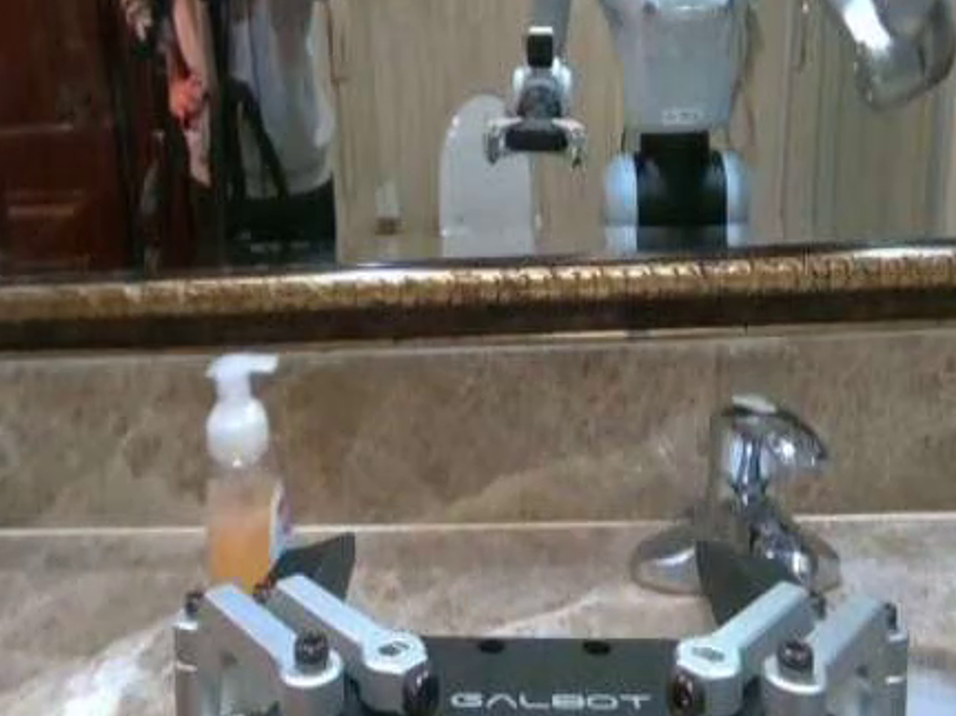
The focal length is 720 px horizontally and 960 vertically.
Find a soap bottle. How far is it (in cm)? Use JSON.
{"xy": [247, 508], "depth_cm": 43.5}
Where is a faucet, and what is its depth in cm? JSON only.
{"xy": [764, 444], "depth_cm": 39.9}
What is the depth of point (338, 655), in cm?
12.4
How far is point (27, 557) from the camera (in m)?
0.531
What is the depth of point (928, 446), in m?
0.499
